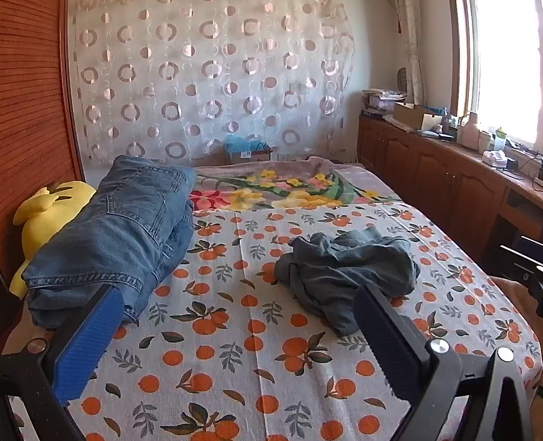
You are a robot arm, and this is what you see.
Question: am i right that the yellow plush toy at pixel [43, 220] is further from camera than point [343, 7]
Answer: No

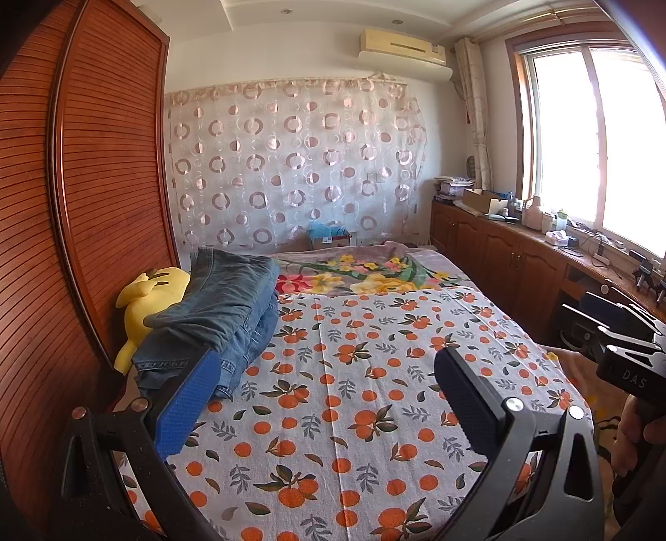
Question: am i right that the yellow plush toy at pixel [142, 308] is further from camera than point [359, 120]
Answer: No

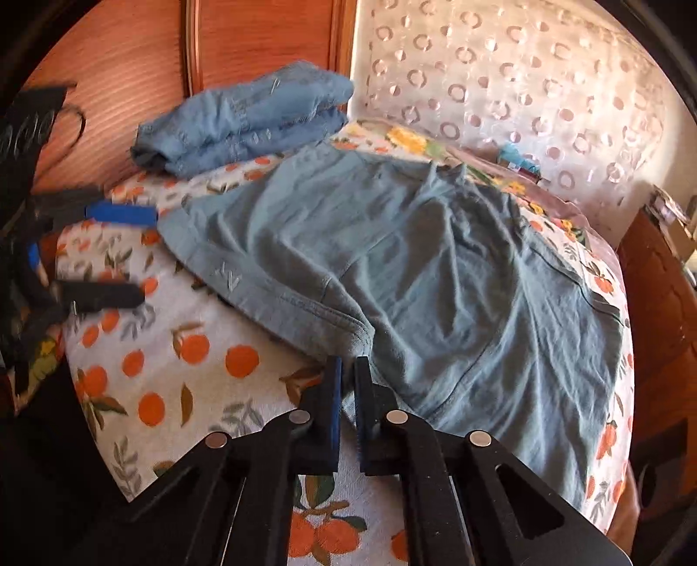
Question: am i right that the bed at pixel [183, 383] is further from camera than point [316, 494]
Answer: Yes

